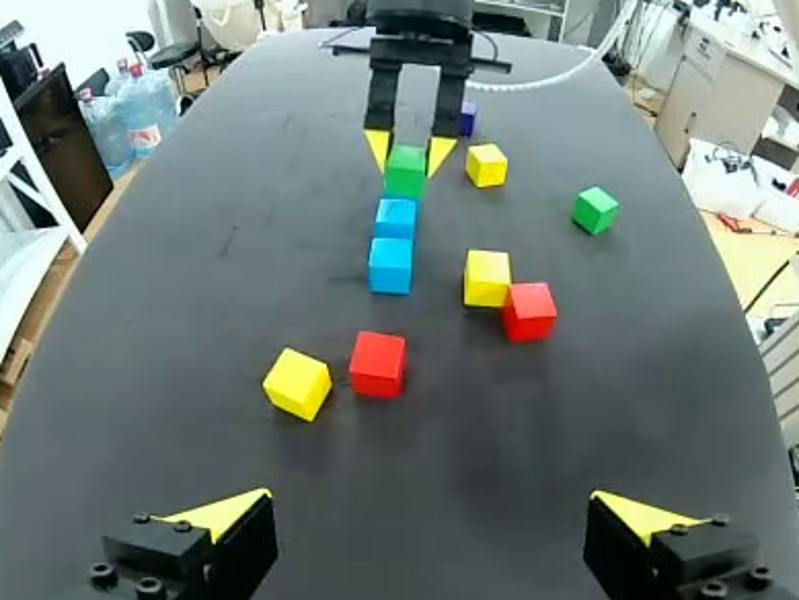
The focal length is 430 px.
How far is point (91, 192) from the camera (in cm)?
142.6
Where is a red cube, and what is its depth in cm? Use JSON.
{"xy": [378, 352], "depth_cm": 27.0}
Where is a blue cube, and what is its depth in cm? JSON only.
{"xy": [393, 253], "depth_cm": 31.5}
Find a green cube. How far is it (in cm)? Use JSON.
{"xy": [594, 212], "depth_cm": 36.6}
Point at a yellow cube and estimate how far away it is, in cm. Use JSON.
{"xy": [296, 383], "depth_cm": 25.5}
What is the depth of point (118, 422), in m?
0.257
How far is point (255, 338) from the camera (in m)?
0.304
